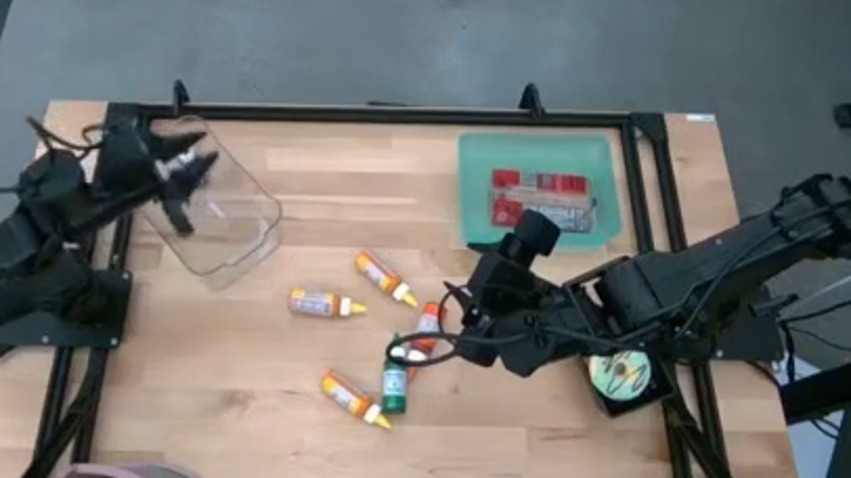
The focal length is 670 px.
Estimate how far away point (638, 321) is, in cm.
63.0
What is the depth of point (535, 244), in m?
0.755
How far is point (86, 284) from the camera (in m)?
0.920
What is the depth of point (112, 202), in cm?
82.5
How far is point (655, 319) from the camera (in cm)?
63.2
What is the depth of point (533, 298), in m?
0.722
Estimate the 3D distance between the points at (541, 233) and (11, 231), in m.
0.627
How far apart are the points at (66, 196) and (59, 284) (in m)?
0.202
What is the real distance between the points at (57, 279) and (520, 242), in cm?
61.6
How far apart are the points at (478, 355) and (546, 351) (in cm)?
14.3
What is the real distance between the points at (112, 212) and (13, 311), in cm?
20.7
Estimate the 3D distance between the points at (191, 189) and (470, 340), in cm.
40.7
